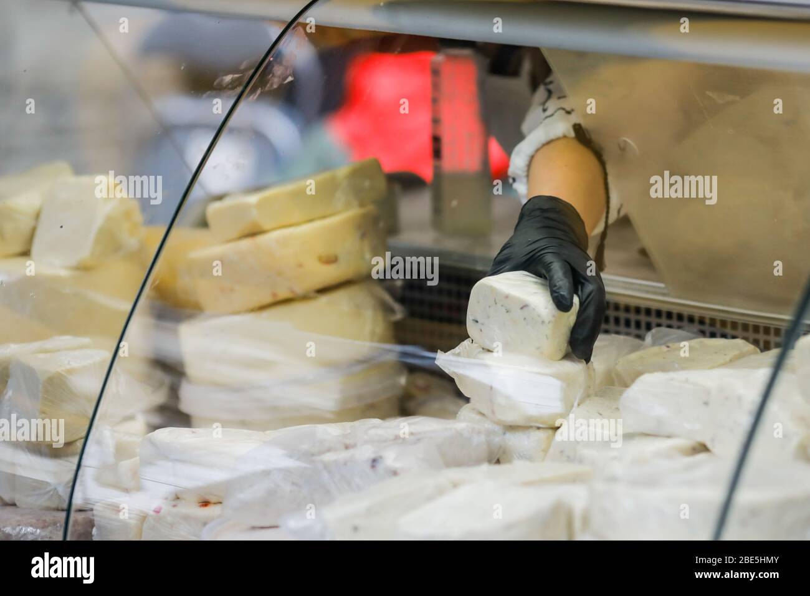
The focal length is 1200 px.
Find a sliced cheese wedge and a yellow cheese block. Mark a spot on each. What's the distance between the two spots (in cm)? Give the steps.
Sliced cheese wedge: at (285, 262), depth ~ 140.1 cm
Yellow cheese block: at (286, 337), depth ~ 131.5 cm
Gap across the image ~ 8.6 cm
Depth gap = 140.1 - 131.5 = 8.6 cm
Total distance = sqrt(gap across the image**2 + depth gap**2) = sqrt(8.6**2 + 8.6**2) = 12.2 cm
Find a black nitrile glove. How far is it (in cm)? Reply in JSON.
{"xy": [558, 264], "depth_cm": 118.5}
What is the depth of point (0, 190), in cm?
150.1
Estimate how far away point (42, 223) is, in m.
1.474
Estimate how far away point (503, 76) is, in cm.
181.4
